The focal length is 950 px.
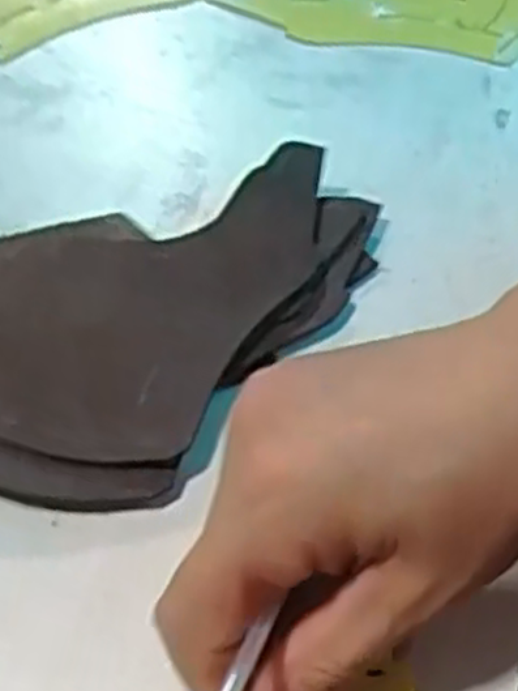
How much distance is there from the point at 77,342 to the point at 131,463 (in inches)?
1.94

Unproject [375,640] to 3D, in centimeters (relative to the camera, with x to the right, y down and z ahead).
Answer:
(2.7, 6.9, 21.5)

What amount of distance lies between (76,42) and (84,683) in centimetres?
27.7

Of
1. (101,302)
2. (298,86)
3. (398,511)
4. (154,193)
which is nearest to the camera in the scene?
(398,511)

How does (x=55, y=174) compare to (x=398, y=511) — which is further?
(x=55, y=174)

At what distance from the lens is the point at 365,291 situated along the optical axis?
0.34 m

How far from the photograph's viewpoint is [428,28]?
1.444ft

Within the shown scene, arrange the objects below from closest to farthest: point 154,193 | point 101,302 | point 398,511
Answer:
point 398,511
point 101,302
point 154,193

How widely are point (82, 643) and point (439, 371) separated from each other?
0.422 ft

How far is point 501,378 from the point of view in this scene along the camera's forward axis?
21.8 centimetres

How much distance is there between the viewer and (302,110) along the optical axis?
404mm

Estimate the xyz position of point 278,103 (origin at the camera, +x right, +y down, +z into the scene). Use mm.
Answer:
(9, -95, 408)

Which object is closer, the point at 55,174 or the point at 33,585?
the point at 33,585

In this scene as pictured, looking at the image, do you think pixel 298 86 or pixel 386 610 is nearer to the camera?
pixel 386 610

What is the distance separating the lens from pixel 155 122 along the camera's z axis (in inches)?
15.72

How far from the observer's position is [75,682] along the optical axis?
10.19 inches

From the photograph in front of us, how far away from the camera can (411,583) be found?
0.21 m

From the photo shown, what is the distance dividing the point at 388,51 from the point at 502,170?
0.269 ft

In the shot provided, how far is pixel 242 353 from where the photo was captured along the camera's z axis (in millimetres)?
315

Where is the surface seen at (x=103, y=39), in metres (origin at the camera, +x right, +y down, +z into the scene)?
(-0.062, -0.123, 0.432)

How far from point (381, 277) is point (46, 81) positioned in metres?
0.17

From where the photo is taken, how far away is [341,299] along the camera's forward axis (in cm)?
33.1

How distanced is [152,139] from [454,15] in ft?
0.50
